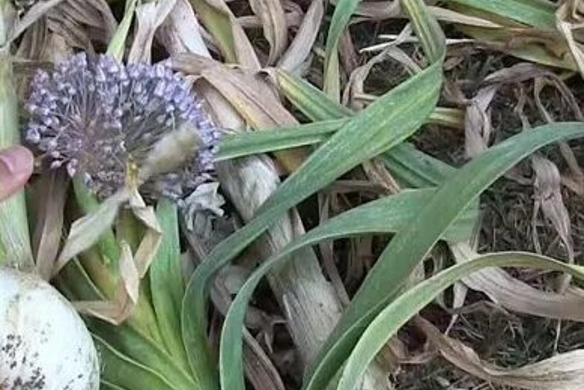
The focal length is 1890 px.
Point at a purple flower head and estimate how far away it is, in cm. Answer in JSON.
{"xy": [118, 124], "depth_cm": 87.1}
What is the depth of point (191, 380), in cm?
87.5
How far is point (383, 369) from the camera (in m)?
0.90
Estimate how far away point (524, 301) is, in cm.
90.9
